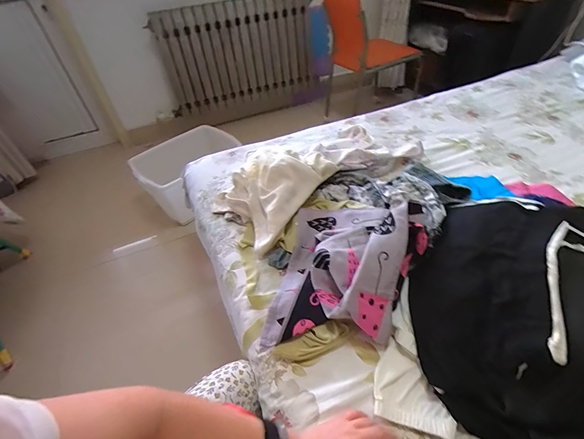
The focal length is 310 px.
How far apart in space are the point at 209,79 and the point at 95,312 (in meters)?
1.64

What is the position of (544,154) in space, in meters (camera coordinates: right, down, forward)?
(0.766, -0.197, 0.949)

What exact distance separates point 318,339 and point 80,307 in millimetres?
1752

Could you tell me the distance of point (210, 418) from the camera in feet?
1.13

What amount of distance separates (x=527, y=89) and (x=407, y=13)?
1.12 m

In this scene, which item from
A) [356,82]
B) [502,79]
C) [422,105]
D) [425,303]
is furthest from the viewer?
[356,82]

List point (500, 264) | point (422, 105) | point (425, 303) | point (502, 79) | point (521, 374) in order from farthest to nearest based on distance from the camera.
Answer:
1. point (502, 79)
2. point (422, 105)
3. point (425, 303)
4. point (500, 264)
5. point (521, 374)

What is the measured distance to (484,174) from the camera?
0.91 metres

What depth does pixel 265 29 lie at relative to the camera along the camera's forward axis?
1958 millimetres

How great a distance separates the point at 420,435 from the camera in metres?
0.46

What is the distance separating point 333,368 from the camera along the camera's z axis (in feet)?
1.76

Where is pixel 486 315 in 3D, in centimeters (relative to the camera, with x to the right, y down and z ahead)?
(30.1, 14.8, 48.2)

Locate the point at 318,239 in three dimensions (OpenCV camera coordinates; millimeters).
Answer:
(57, 43, 663)

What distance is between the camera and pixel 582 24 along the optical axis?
5.372 feet

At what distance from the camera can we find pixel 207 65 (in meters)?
1.98

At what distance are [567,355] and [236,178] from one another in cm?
70.0

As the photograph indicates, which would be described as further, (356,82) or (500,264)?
(356,82)

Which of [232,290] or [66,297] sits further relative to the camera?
[66,297]

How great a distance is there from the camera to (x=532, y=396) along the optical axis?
0.42m

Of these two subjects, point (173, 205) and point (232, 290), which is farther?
point (173, 205)

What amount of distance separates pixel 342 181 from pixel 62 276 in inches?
60.40

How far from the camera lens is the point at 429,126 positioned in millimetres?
1117

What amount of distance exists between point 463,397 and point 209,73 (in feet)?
7.00
